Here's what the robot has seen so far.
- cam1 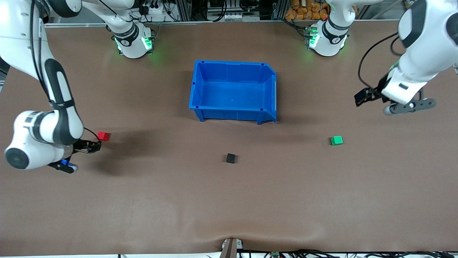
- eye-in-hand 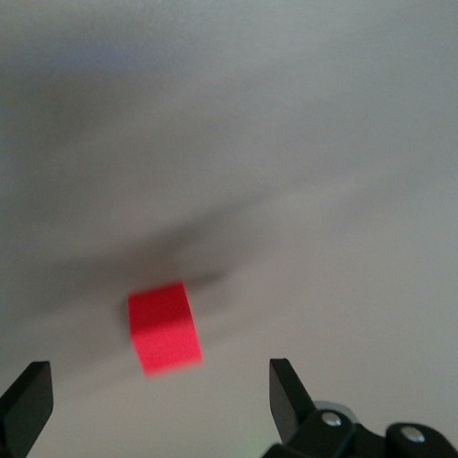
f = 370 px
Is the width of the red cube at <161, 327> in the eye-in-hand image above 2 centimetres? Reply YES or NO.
YES

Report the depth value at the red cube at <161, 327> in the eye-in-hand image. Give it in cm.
20 centimetres

